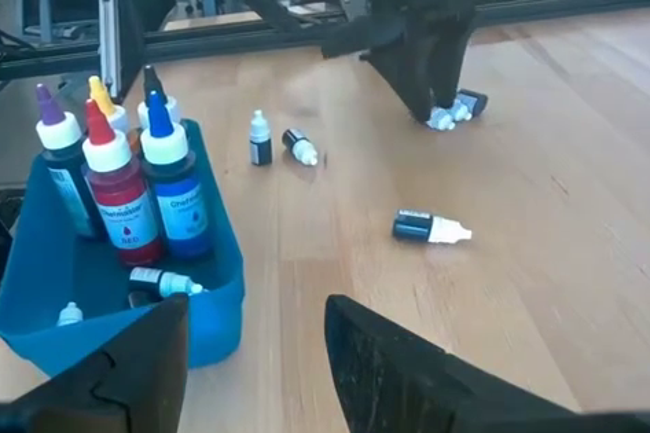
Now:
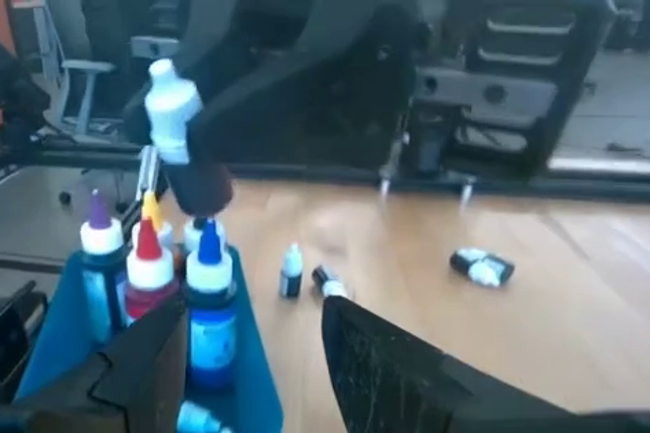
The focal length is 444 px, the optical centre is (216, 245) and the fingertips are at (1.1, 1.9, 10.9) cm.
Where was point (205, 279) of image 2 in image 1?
[162, 153]
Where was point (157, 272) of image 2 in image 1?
[114, 154]
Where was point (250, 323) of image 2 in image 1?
[214, 188]
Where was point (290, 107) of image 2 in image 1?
out of view
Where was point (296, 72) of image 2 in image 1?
out of view
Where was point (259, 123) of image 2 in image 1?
out of view
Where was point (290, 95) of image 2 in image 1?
out of view
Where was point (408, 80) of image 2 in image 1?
out of view
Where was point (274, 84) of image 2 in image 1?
out of view
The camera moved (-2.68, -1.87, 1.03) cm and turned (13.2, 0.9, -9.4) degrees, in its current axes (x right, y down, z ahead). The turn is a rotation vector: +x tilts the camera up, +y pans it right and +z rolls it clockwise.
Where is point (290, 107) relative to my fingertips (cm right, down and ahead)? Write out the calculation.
In image 1: out of view, so can't triangulate
Estimated depth ≈ 13.6 cm
Right of the camera = (x - centre x) * depth / focal length = (290 - 216) * 13.6 / 444 = 2.3 cm
Down from the camera = (y - centre y) * depth / focal length = (107 - 245) * 13.6 / 444 = -4.2 cm
From the fingertips = (right, down, depth) - fingertips = (2.3, -4.2, 13.6) - (1.1, 1.9, 10.9) = (1.2, -6.1, 2.7) cm
Between the fingers? no
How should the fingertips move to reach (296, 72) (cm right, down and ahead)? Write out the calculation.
In image 1: out of view, so can't triangulate
Estimated depth ≈ 13.0 cm
Right of the camera = (x - centre x) * depth / focal length = (296 - 216) * 13.0 / 444 = 2.3 cm
Down from the camera = (y - centre y) * depth / focal length = (72 - 245) * 13.0 / 444 = -5.1 cm
From the fingertips = (right, down, depth) - fingertips = (2.3, -5.1, 13.0) - (1.1, 1.9, 10.9) = (1.2, -7.0, 2.1) cm
Between the fingers? no
